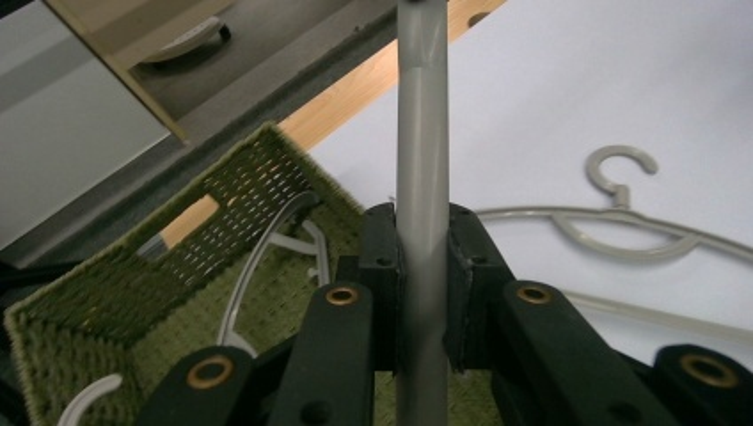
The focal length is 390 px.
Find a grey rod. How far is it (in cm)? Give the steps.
Pixel: (421, 48)
Edge pixels: (396, 213), (448, 213)
Size in pixels = 448 - 396 = 52 px
Real size ≈ 1.3 cm
Depth = focal length · real size / size in pixels = 390 · 1.3 / 52 = 9.8 cm
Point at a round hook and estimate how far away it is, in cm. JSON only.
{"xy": [618, 190], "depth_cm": 36.7}
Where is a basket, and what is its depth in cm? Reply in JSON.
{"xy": [132, 311], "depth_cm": 37.0}
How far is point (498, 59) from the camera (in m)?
0.501
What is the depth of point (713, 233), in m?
0.338
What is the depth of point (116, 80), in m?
1.192
